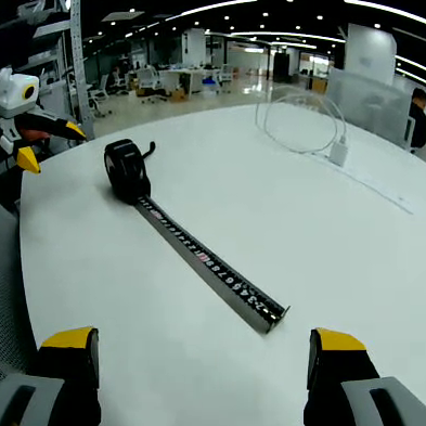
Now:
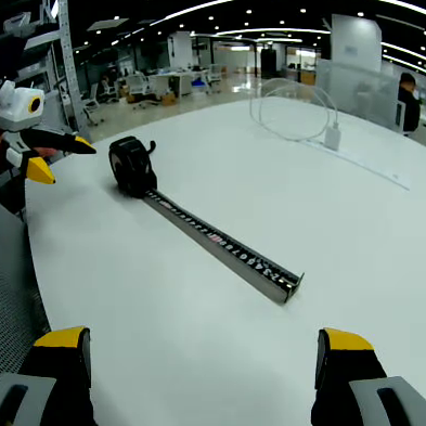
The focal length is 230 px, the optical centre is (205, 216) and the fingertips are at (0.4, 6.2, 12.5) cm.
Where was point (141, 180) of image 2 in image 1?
[134, 187]
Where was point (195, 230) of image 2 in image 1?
[183, 246]
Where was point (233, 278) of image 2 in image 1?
[217, 300]
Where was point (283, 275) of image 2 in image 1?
[268, 304]
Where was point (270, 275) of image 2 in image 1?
[254, 304]
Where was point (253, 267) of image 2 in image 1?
[237, 293]
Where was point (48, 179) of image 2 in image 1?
[34, 169]
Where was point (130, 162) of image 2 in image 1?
[123, 166]
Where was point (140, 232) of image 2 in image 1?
[128, 239]
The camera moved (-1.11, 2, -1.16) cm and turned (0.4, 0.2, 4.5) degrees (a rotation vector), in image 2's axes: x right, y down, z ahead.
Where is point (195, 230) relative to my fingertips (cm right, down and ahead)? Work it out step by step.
Same point in image 1: (183, 246)
Lens distortion: small
With the camera's turn undone = (183, 246) rotated by (-0.4, -0.2, -4.5) degrees = (185, 249)
Parallax in y = 249 - 230 = 19 px
Pixels from centre = 249 - 216 = 33 px
Depth = (focal length * move down - pixels from centre * move ahead) / parallax = (230 * 2 - 33 * (-1.16)) / 19 = (460 - (-38.28)) / 19 = 498.28 / 19 = 26.2 cm
Right of the camera = (x - centre x) * depth / focal length = (195 - 205) * 26.2 / 230 = -1.1 cm
Down from the camera = (y - centre y) * depth / focal length = (230 - 216) * 26.2 / 230 = 1.6 cm
From the fingertips = (right, down, depth) - fingertips = (-1.1, 1.6, 26.2) - (0.4, 6.2, 12.5) = (-1.5, -4.6, 13.7) cm
Between the fingers? no
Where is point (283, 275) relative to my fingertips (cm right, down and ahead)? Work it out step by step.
Same point in image 1: (268, 304)
Lens distortion: too large to triangulate
Depth by eye: about 19.8 cm
Right of the camera: about 7.2 cm
Down from the camera: about 5.4 cm
From the fingertips = (right, down, depth) - fingertips = (7.2, 5.4, 19.8) - (0.4, 6.2, 12.5) = (6.8, -0.8, 7.3) cm
Between the fingers? no
